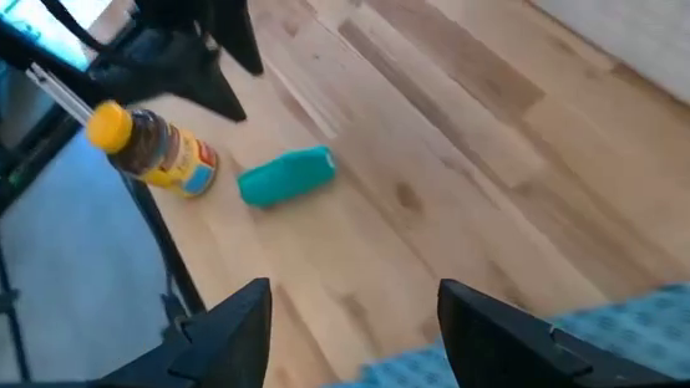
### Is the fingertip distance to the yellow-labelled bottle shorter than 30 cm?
no

